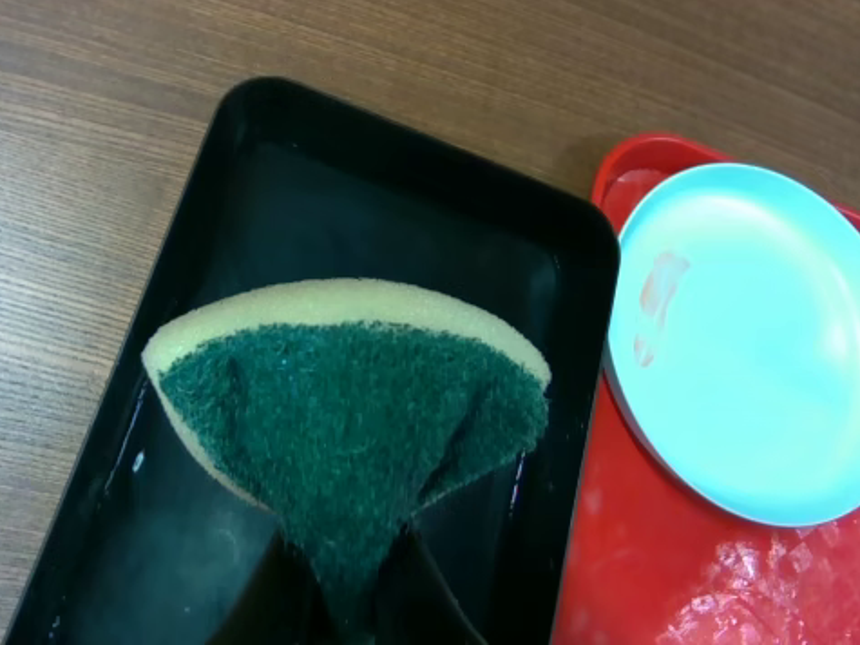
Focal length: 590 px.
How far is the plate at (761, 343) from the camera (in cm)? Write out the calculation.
Real size ≈ 18.7 cm
Edges: (742, 515), (781, 177)
Apparent size = sqrt((781 - 742)^2 + (515 - 177)^2) = 340 px
Distance = focal length * real size / apparent size = 590 * 18.7 / 340 = 32.5 cm
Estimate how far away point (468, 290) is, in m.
0.284
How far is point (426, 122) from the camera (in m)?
0.303
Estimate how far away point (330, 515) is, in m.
0.074
